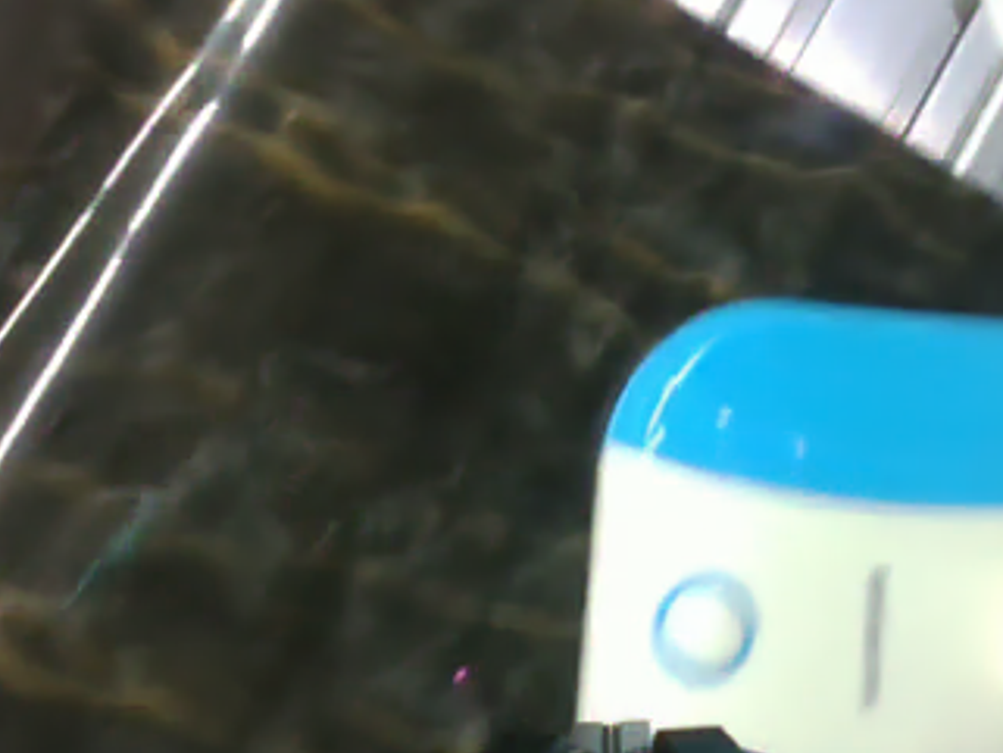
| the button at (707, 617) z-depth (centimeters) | 37.5 |
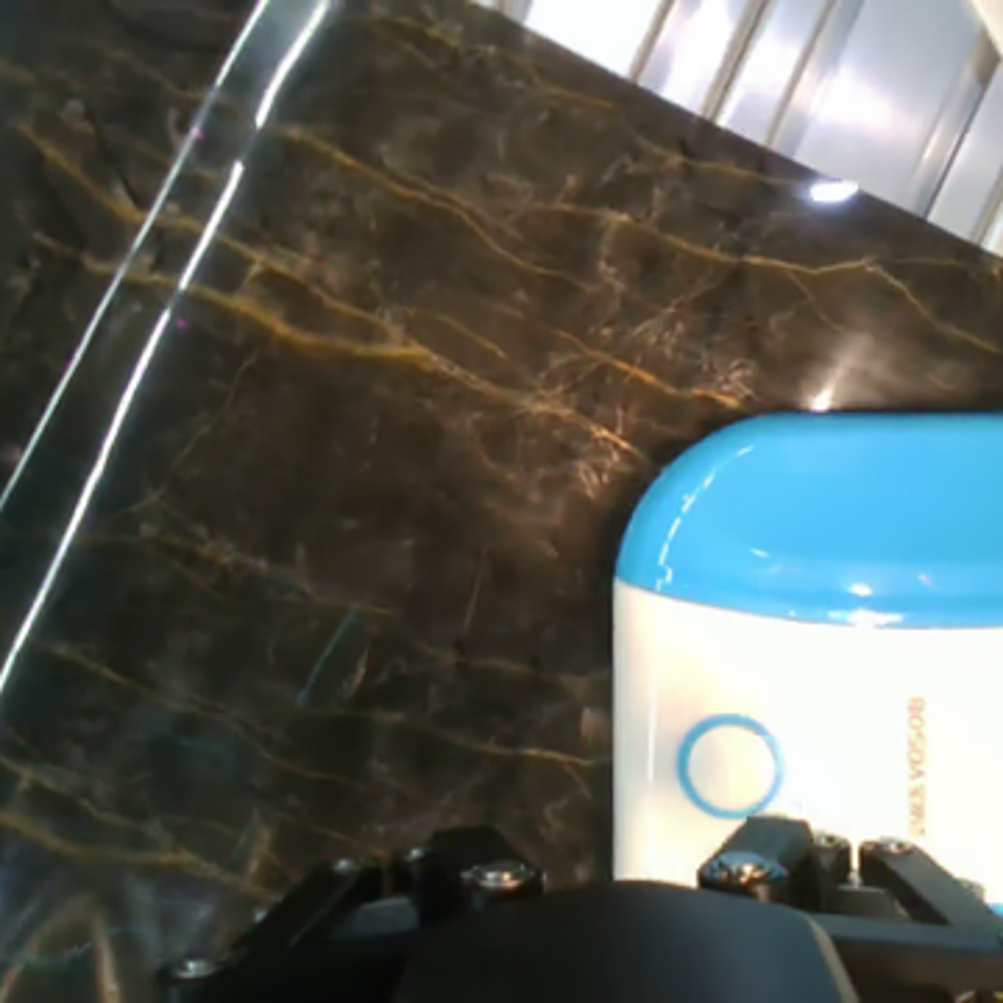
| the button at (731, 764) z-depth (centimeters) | 31.5 |
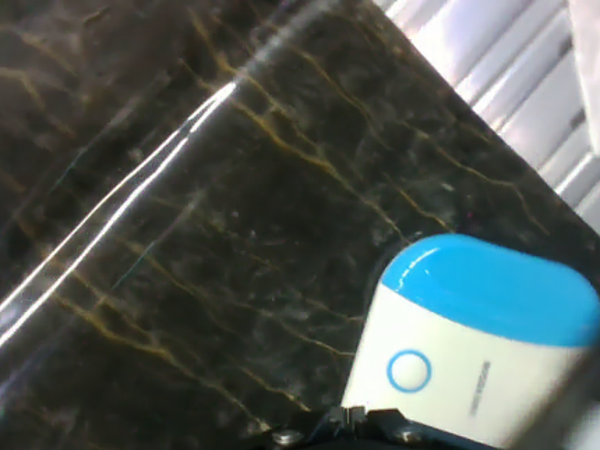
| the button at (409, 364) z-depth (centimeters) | 38.1 |
